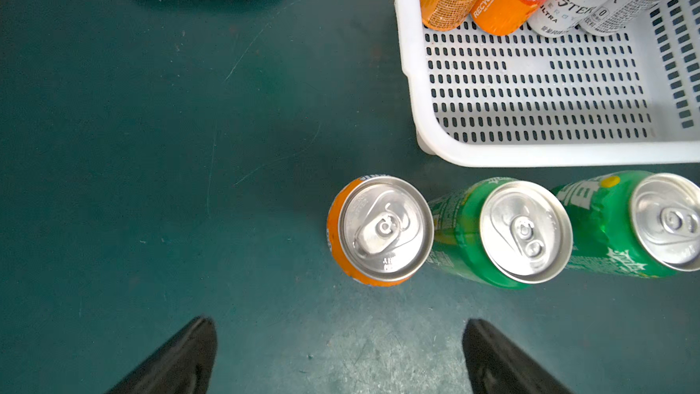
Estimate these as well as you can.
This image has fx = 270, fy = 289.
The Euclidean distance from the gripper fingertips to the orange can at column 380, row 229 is 0.061 m.
